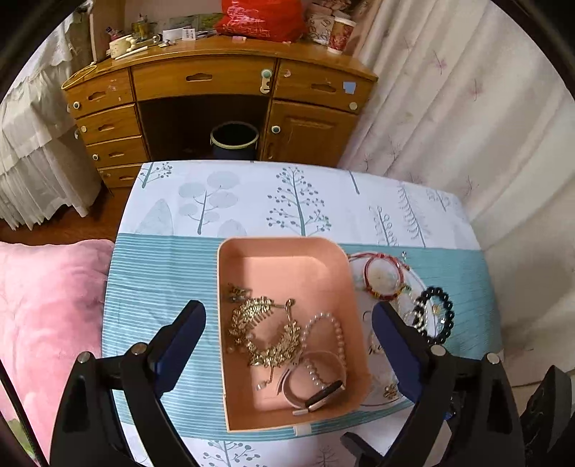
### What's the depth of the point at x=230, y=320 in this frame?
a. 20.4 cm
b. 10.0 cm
a. 20.4 cm

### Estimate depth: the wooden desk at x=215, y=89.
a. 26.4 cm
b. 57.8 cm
b. 57.8 cm

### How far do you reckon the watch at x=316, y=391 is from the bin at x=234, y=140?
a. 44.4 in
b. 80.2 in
a. 44.4 in

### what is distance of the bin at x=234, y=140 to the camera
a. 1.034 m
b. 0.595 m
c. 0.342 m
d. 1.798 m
a. 1.034 m

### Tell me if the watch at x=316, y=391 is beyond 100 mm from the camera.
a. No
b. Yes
b. Yes

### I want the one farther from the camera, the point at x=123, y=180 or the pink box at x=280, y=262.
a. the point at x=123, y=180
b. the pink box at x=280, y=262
a. the point at x=123, y=180

